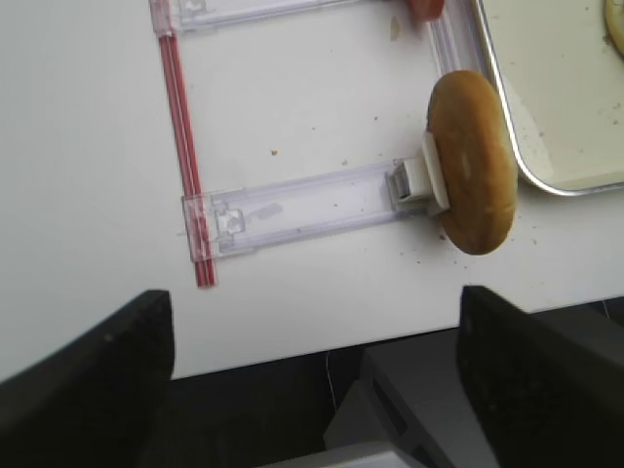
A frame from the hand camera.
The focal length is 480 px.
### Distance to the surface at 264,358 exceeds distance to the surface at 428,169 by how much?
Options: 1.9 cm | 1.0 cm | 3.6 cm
3.6 cm

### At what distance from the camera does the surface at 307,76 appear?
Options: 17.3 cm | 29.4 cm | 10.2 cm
29.4 cm

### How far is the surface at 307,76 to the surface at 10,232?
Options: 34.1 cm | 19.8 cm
19.8 cm

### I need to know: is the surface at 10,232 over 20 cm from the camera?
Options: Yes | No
Yes

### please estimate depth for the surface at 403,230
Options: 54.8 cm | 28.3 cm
28.3 cm

